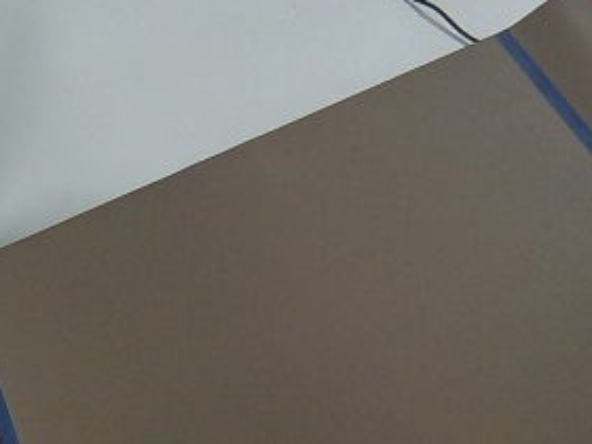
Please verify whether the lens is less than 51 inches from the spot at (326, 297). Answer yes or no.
Yes.
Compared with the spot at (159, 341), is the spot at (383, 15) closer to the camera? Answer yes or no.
No.
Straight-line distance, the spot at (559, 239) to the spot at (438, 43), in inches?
11.8 inches.
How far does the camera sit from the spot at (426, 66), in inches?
27.0 inches.
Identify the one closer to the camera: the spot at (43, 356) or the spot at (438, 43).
The spot at (43, 356).
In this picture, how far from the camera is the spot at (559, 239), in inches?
23.3 inches.
